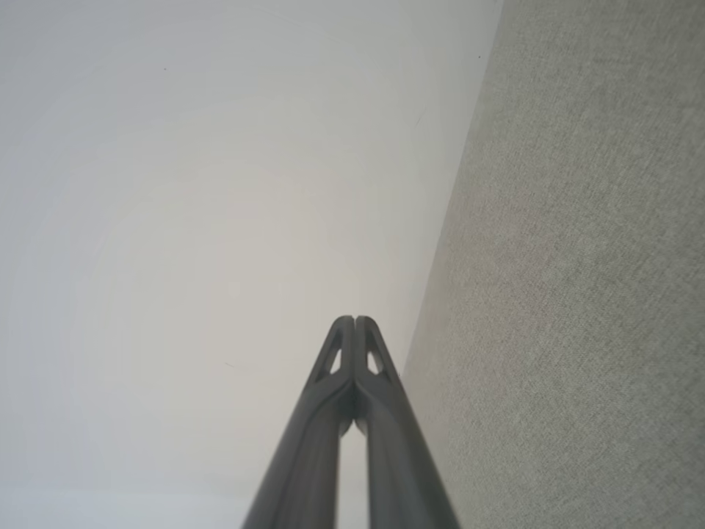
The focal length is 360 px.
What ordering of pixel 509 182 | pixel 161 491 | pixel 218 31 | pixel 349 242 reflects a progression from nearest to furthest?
pixel 509 182
pixel 218 31
pixel 349 242
pixel 161 491

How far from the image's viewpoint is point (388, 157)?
52.0cm

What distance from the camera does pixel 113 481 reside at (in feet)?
2.44

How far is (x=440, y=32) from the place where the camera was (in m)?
0.47

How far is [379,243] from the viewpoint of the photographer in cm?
56.9

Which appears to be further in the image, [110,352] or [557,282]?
[110,352]

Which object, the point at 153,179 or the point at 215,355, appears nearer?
the point at 153,179

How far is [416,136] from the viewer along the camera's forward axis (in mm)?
515

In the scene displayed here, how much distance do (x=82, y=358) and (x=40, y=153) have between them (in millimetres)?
344

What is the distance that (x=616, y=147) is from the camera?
15.8cm

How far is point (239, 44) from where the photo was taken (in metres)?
0.45

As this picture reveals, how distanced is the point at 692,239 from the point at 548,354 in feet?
0.31

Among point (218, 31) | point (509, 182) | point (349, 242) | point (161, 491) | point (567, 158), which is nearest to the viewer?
point (567, 158)

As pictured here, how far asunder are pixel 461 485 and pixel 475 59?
498 mm

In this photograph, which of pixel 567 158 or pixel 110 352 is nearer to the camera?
pixel 567 158

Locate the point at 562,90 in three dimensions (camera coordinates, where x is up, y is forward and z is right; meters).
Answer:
(0.097, 0.199, 0.117)

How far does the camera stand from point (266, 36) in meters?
0.46

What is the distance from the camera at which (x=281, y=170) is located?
1.689 feet

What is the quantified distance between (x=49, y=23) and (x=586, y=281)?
61.3 cm

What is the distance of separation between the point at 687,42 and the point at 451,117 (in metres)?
0.41

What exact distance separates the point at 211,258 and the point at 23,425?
1.701ft

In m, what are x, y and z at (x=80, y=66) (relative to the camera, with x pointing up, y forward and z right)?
(0.248, 0.438, -0.340)

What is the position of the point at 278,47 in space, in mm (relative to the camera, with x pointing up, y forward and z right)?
(279, 460, -95)
